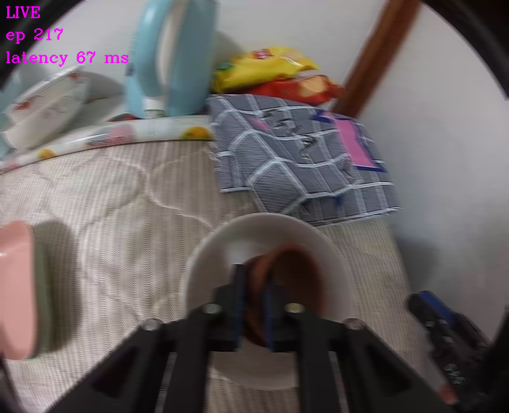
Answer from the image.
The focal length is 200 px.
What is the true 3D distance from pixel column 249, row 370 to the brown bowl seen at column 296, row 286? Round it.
Close to 7 cm.
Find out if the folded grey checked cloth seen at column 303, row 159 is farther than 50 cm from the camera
No.
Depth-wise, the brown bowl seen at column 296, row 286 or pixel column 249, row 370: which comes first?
Pixel column 249, row 370 is nearer the lens.
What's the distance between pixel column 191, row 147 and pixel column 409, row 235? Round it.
Best guess: 45 cm.
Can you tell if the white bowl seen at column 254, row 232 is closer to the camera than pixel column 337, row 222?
Yes.
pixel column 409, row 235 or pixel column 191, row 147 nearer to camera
Pretty sure it's pixel column 191, row 147.
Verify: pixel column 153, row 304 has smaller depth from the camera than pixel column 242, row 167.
Yes.
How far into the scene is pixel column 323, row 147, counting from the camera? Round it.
Looks like 24 cm.
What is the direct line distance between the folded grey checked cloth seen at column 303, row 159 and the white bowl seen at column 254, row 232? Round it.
Best guess: 12 cm.
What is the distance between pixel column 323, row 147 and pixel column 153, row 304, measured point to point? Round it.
Around 27 cm, point to point.
